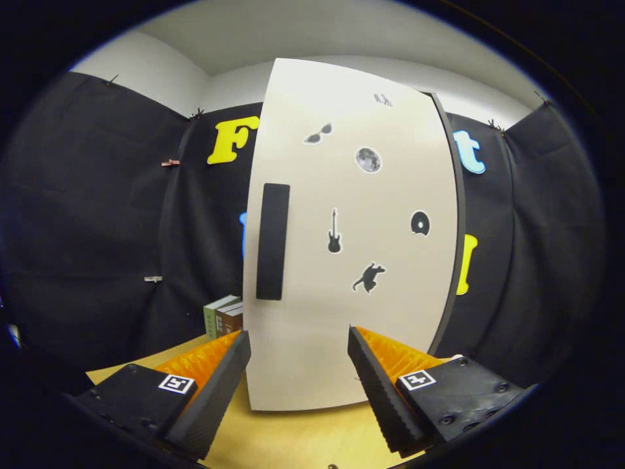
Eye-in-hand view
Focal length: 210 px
**Estimate the camera's range to point (400, 365). [m]**
0.085 m

**How distant is point (232, 236) from point (408, 366)? [m]**
0.937 m

**What's the range from the camera to point (217, 204)? [m]**
0.942 m

**What's the depth of point (408, 366) in this frame? [m]**
0.082 m

**Calculate the distance from point (248, 125) to point (217, 204). [m]**
0.506 m

